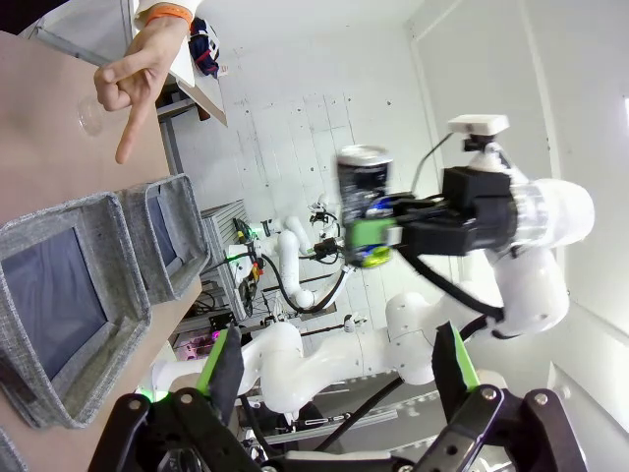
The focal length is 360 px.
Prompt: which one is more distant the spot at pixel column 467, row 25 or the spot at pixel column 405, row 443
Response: the spot at pixel column 405, row 443

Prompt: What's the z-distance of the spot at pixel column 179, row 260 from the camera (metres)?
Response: about 0.85 m

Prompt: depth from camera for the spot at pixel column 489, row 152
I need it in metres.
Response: about 0.34 m

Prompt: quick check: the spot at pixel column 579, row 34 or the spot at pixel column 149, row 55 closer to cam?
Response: the spot at pixel column 149, row 55

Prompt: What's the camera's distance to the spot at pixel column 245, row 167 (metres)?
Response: about 3.43 m

